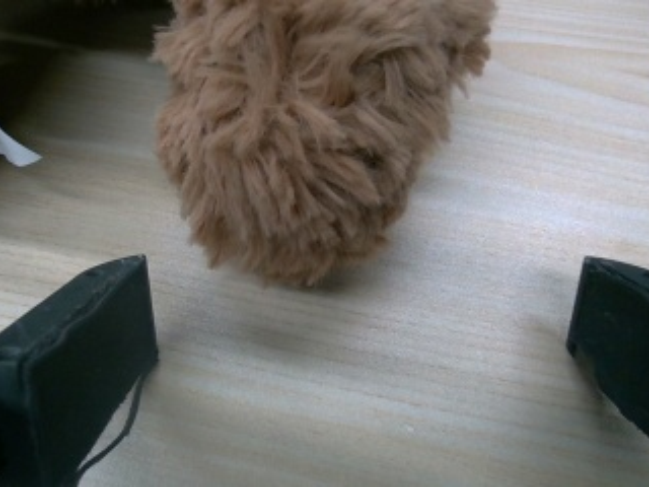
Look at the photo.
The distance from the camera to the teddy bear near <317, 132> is 7 cm.
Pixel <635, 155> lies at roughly 12 cm from the camera.
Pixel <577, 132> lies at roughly 13 cm from the camera.
